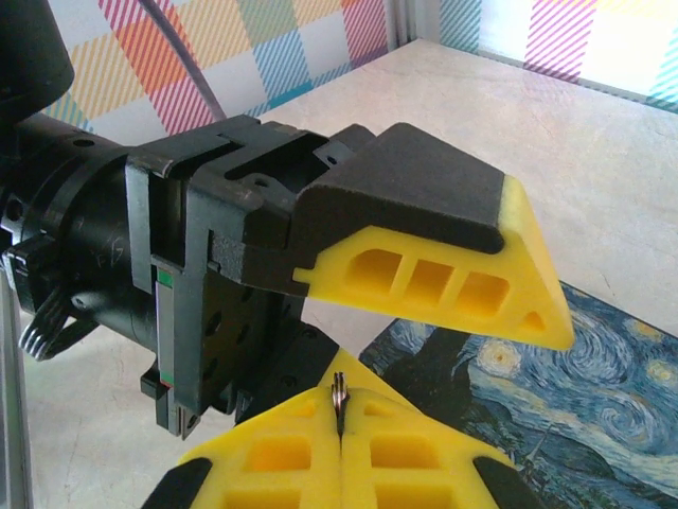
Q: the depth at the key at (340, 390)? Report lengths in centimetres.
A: 8.6 centimetres
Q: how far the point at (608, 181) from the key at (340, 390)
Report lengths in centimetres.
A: 43.0 centimetres
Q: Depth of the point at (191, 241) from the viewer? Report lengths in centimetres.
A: 8.4 centimetres
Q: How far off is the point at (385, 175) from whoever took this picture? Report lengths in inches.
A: 3.2 inches
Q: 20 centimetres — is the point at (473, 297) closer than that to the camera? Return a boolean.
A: True
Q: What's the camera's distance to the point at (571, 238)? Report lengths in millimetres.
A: 368 millimetres
